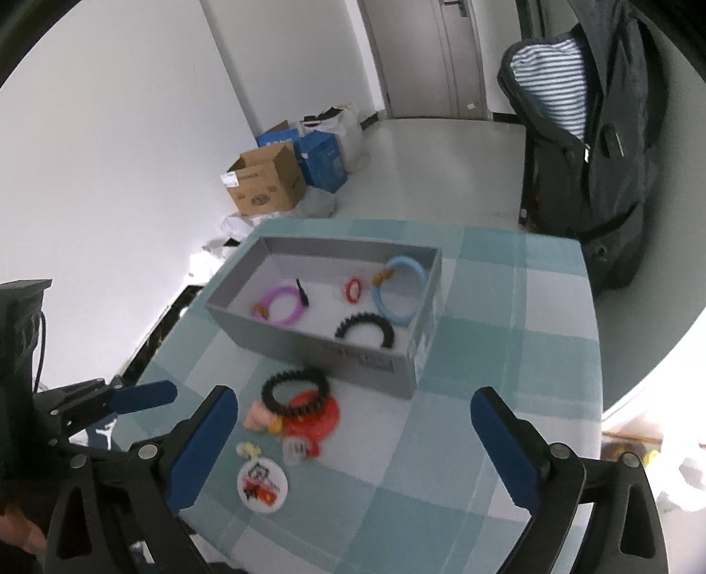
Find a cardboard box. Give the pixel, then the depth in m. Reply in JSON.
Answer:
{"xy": [268, 185], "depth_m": 1.013}

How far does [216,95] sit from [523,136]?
1.82 metres

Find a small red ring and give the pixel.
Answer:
[348,289]

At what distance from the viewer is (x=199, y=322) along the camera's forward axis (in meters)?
0.31

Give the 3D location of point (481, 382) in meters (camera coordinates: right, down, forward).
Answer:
(0.094, 0.068, 0.189)

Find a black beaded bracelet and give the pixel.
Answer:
[363,320]

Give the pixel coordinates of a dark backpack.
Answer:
[598,166]

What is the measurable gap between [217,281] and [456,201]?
1020 millimetres

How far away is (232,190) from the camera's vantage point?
1047 mm

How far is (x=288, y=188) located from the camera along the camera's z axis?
1.05 metres

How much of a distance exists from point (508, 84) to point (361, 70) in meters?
2.20

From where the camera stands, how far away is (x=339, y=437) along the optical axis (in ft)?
0.61

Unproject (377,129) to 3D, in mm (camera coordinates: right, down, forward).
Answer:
(191, -1233, 2029)

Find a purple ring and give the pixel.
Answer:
(280, 289)

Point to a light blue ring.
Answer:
[423,279]

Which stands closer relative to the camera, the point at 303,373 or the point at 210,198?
the point at 303,373

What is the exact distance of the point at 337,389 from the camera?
215mm

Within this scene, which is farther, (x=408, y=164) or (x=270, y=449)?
(x=408, y=164)

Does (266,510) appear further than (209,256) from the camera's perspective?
No

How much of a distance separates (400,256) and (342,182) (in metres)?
1.28

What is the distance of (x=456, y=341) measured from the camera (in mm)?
220

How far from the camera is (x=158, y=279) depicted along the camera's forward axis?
92.0 centimetres

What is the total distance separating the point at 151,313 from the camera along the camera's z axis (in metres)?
0.91
